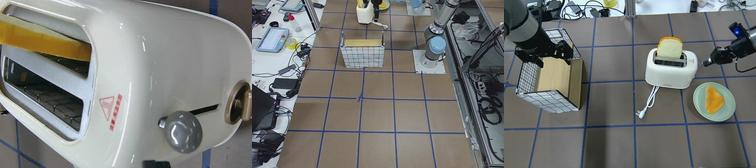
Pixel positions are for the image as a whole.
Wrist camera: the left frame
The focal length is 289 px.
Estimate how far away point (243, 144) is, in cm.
30.1
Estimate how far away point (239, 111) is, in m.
0.249
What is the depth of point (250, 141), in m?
0.296
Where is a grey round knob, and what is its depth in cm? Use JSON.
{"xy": [184, 131], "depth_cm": 16.5}
